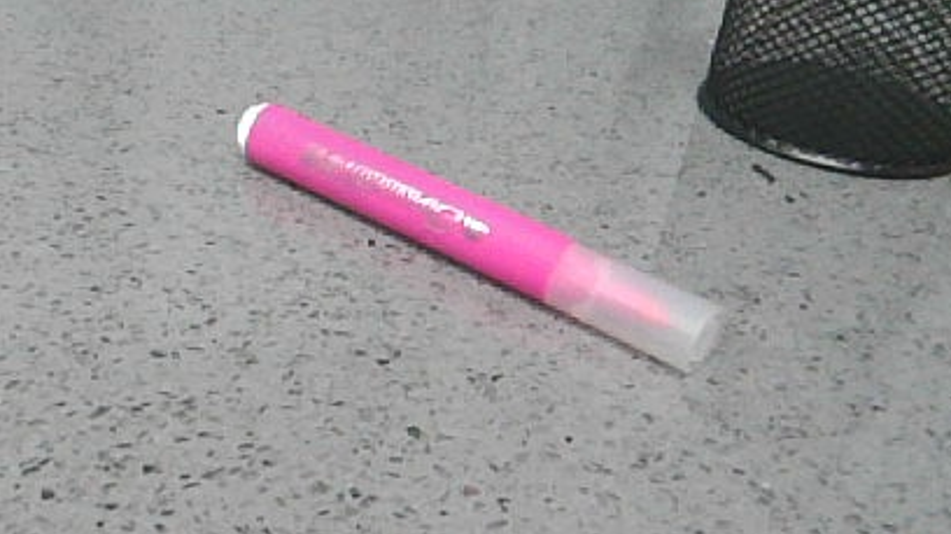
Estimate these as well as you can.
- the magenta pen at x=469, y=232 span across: 1.6 centimeters
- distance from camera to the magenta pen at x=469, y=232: 26.1 centimeters
